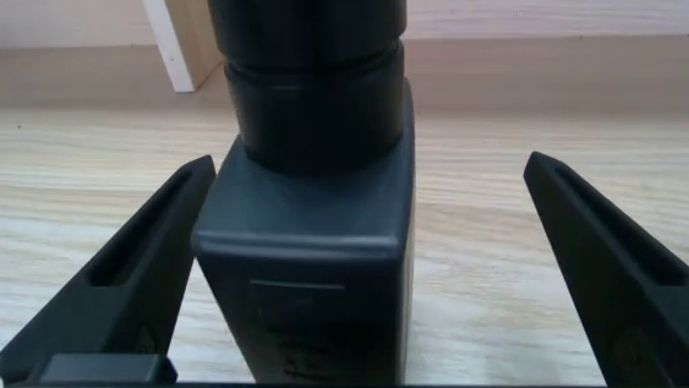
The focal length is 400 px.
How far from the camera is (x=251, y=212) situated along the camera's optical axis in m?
0.065

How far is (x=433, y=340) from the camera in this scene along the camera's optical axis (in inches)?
5.78

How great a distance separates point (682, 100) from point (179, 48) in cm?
34.5

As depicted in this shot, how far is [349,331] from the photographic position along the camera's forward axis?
2.79 inches

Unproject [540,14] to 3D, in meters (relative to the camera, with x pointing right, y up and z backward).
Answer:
(0.155, 0.143, -0.311)

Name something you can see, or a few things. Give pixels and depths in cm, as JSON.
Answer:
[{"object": "dark bottle", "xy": [309, 208], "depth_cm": 6.4}]

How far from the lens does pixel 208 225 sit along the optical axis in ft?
0.208

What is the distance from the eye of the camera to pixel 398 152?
0.241ft

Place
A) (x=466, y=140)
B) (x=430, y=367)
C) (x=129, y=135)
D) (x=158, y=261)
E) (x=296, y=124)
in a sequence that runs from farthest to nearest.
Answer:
(x=129, y=135) → (x=466, y=140) → (x=430, y=367) → (x=158, y=261) → (x=296, y=124)

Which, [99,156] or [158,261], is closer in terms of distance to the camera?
[158,261]

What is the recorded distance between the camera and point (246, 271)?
0.206ft

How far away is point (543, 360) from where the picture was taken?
0.454ft

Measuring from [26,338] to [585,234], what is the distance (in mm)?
112

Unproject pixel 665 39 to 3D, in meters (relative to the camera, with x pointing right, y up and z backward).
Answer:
(0.246, 0.119, -0.302)

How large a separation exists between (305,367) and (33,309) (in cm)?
15.7

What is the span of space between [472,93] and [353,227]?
0.237m

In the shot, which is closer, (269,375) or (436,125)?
(269,375)

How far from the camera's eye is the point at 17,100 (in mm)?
333
